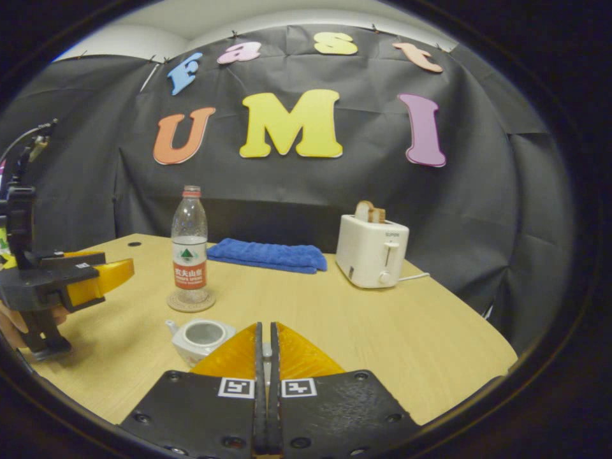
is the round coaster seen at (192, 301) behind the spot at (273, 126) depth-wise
No

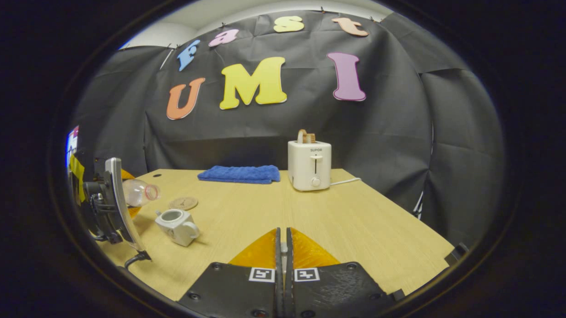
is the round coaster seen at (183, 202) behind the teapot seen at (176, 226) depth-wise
Yes

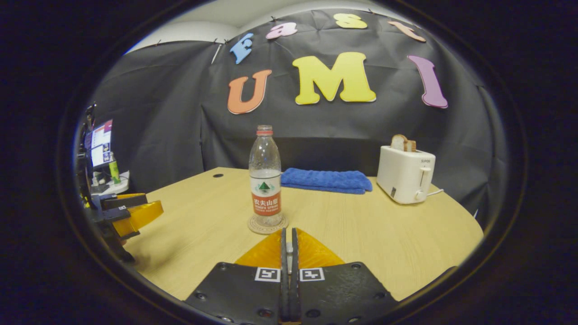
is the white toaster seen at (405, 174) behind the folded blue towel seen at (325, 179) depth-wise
No

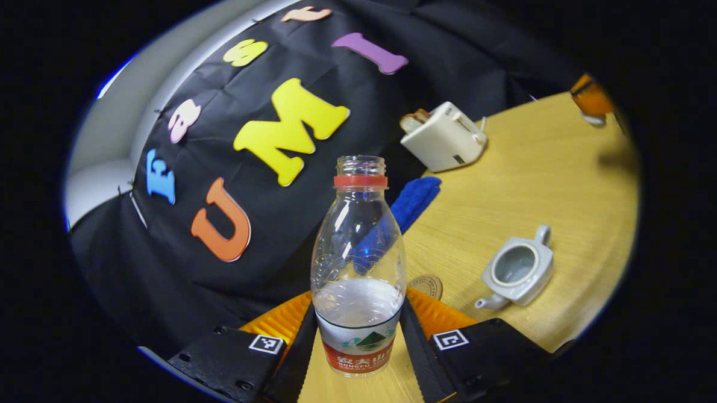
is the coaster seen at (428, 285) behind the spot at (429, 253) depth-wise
No

